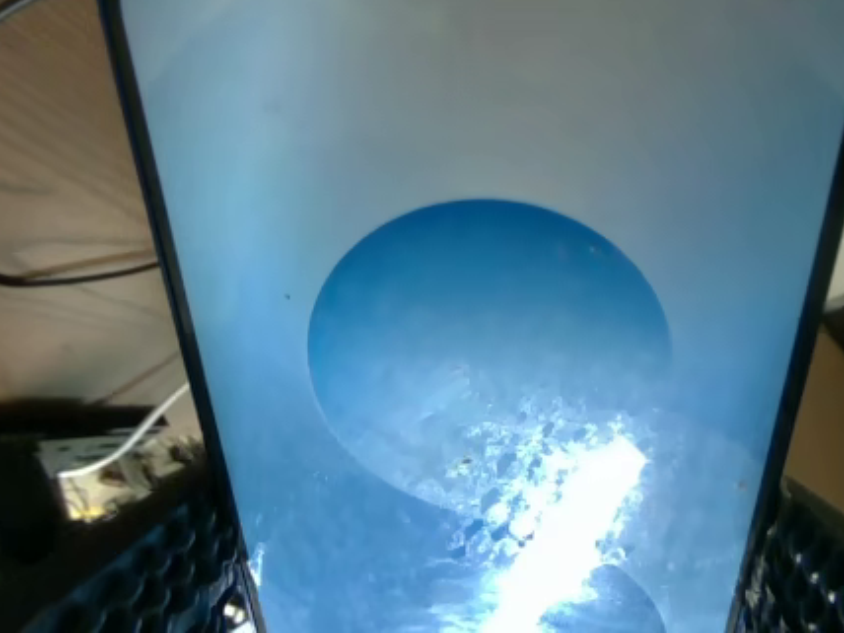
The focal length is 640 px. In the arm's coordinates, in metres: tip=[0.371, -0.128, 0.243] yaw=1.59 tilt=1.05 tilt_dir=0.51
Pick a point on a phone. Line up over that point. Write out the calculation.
Phone: at (497, 133)
Spot straight below the gripper: (493, 506)
Offset right in the picture ≈ 0.026 m
Offset up in the picture ≈ 0.040 m
Picture right, in the arm's axes = (cos(yaw), sin(yaw)) = (cos(1.59), sin(1.59)) = (-0.019, 1.000)
Picture up, in the arm's axes = (-sin(yaw), cos(yaw)) = (-1.000, -0.019)
Move = offset right · picture right + offset up · picture up = 0.026 · (-0.019, 1.000) + 0.040 · (-1.000, -0.019) = (-0.040, 0.025) m
Goal = tip + move = (0.371, -0.128) + (-0.040, 0.025) = (0.331, -0.103) m
Length of the move = √((-0.040)² + 0.025²) = 0.047 m
Lined up already (within 0.02 m)? 0.047 ≥ 0.02, so no
